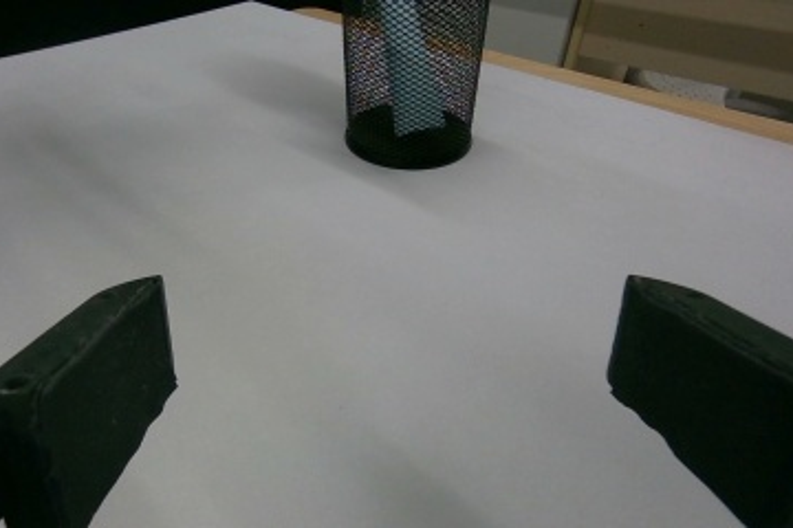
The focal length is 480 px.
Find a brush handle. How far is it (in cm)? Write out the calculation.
Location: (408, 67)
Edges: (389, 68), (429, 63)
Apparent size = √((429 − 389)² + (68 − 63)²) = 40 px
Actual size ≈ 2.1 cm
Depth = focal length × actual size ÷ apparent size = 480 × 2.1 ÷ 40 = 25.2 cm
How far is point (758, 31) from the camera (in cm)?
106.2
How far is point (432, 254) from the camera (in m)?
0.230
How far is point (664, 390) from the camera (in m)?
0.079
